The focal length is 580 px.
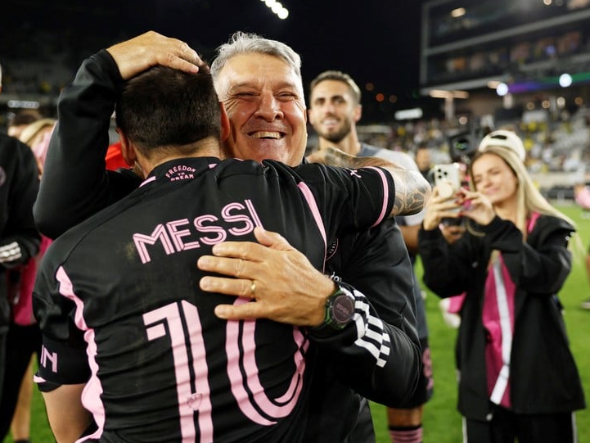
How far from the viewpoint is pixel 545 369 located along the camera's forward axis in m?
2.81

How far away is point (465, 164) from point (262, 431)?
8.88 ft

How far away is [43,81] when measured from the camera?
3386cm

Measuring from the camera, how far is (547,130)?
112 feet

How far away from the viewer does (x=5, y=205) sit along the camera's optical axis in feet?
10.3

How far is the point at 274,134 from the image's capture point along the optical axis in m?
2.01

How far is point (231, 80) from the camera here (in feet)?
6.55

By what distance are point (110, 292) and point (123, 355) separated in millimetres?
134

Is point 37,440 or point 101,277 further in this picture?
point 37,440

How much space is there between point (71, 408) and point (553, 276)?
2270 mm

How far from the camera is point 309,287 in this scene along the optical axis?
1.24 m

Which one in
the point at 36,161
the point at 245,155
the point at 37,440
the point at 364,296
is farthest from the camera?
the point at 37,440

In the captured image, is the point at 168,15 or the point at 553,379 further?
the point at 168,15

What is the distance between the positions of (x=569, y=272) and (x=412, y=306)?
169 centimetres

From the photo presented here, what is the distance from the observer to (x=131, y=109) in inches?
52.7

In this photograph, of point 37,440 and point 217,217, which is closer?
point 217,217

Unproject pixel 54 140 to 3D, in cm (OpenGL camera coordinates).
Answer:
(-58, 19, -139)

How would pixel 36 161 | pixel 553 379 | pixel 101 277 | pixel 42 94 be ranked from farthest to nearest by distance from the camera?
pixel 42 94, pixel 36 161, pixel 553 379, pixel 101 277

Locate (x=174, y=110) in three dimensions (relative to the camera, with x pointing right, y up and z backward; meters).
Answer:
(-0.27, 0.25, -1.30)

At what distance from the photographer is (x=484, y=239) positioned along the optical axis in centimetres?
291

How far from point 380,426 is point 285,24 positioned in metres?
5.71

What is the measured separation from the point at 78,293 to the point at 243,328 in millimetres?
345

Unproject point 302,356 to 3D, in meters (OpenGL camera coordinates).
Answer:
(0.02, -0.31, -1.33)
